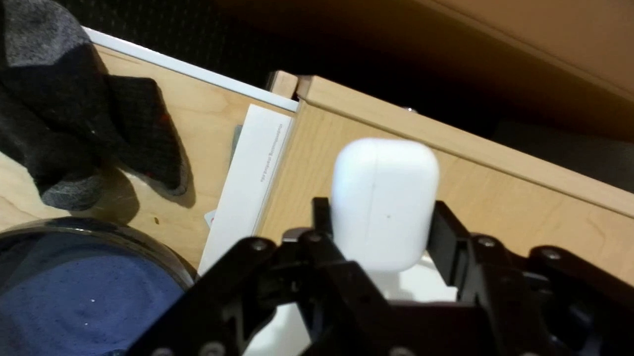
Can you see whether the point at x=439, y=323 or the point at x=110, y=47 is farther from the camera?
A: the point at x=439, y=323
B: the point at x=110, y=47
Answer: B
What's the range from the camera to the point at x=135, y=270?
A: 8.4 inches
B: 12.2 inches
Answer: B
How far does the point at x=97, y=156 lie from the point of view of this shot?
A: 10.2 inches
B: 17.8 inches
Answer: A
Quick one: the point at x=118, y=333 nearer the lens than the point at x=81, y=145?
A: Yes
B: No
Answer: B
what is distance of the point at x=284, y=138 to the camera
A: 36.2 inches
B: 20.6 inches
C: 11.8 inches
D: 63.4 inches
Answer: C
